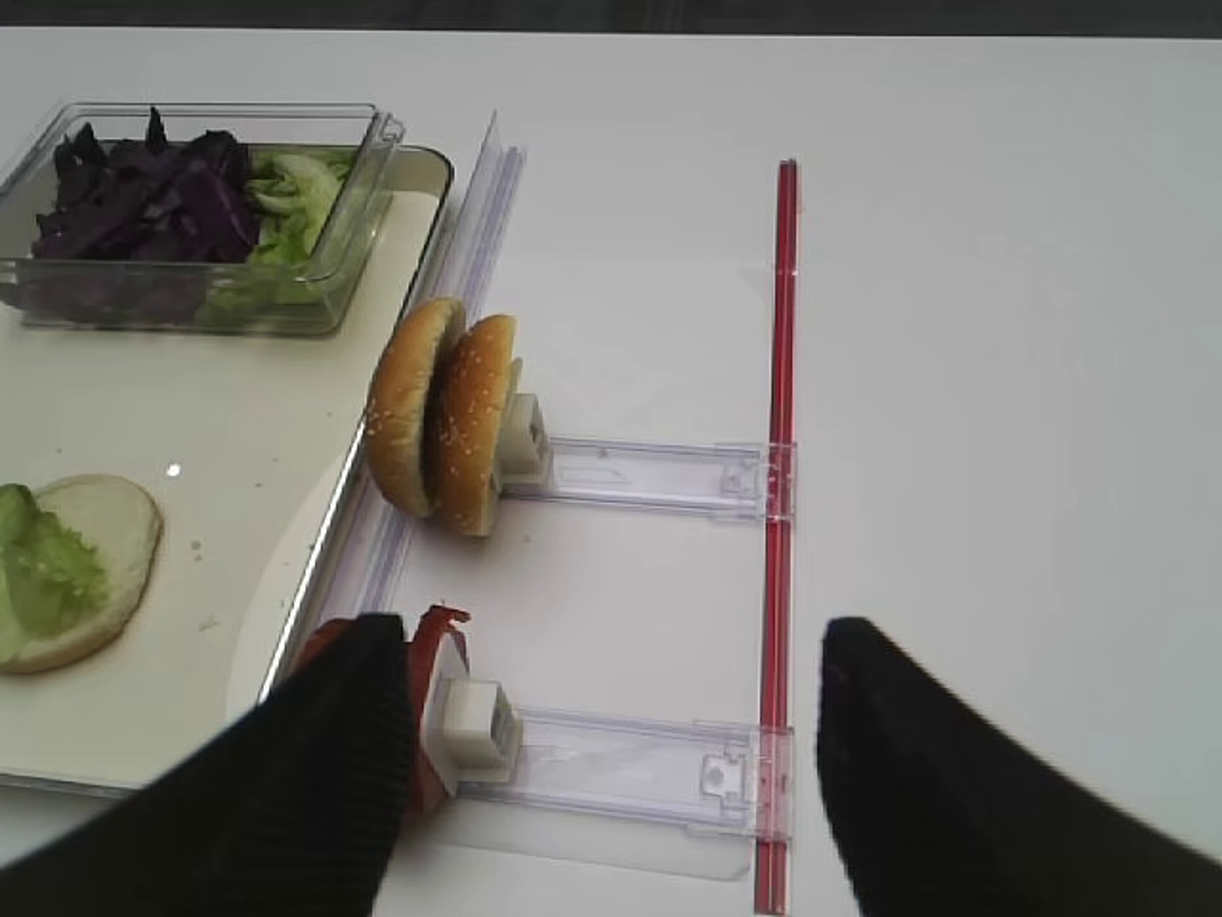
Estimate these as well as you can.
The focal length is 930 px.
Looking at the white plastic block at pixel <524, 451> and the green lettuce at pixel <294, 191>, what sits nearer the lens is the white plastic block.
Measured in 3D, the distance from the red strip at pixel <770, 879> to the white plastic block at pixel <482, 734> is 10.8 cm.
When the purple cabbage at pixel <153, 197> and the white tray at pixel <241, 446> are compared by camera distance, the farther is the purple cabbage.
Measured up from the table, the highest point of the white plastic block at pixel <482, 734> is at 4.4 cm.
